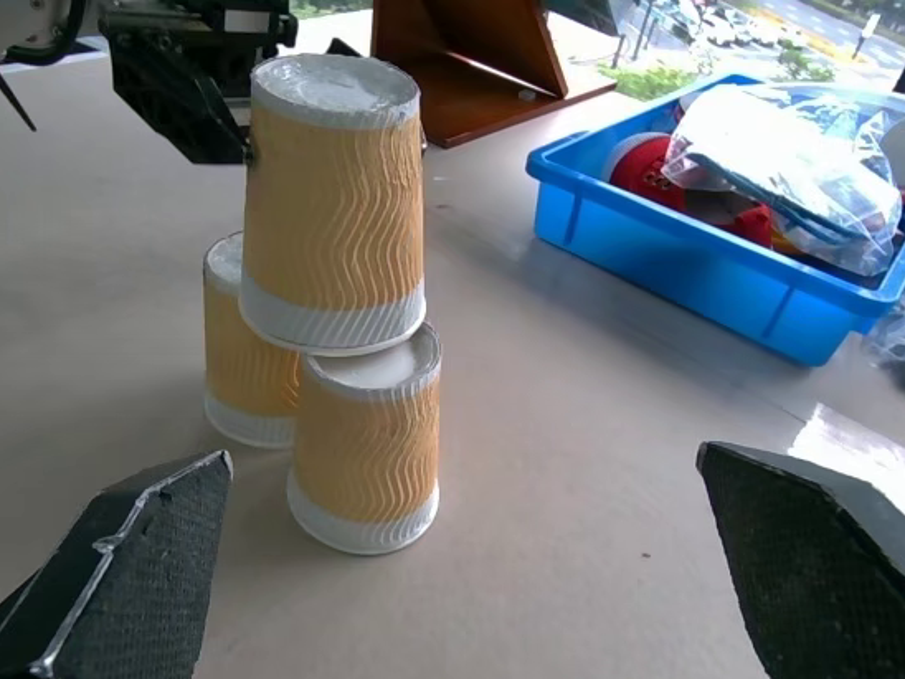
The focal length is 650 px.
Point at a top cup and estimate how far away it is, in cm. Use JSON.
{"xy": [334, 213], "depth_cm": 21.0}
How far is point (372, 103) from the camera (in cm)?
20.1
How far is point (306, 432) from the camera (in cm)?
26.6
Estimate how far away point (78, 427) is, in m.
0.32
